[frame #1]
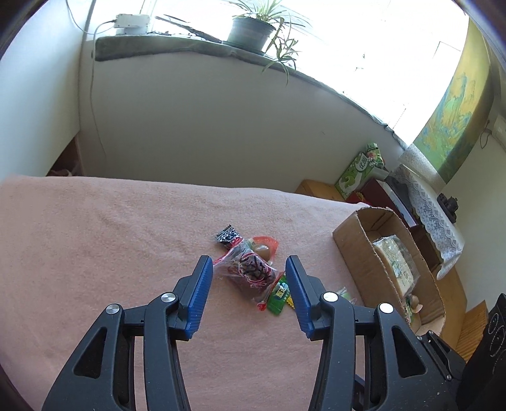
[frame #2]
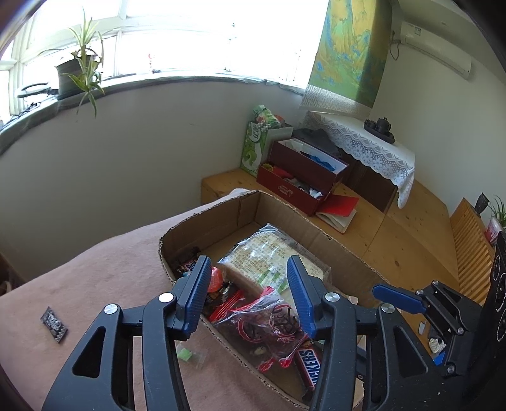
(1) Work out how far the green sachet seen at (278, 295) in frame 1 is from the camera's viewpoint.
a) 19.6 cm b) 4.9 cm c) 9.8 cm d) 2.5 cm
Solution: a)
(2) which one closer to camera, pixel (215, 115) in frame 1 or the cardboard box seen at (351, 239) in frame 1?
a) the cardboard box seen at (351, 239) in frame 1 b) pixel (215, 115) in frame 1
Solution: a)
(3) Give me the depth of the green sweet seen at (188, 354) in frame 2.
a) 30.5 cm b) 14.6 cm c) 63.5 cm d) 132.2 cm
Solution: b)
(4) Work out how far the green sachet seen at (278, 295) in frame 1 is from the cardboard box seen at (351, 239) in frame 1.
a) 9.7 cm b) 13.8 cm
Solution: b)
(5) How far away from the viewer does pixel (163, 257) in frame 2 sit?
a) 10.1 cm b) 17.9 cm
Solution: b)
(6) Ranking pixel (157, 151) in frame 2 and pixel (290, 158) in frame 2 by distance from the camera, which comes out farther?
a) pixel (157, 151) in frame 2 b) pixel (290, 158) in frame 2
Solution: b)
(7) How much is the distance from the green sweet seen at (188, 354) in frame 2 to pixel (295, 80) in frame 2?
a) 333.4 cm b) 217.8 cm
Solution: b)
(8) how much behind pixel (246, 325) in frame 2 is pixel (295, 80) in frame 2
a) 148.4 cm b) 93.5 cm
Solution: a)
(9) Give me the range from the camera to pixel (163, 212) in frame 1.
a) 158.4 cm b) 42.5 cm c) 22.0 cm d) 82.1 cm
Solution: c)
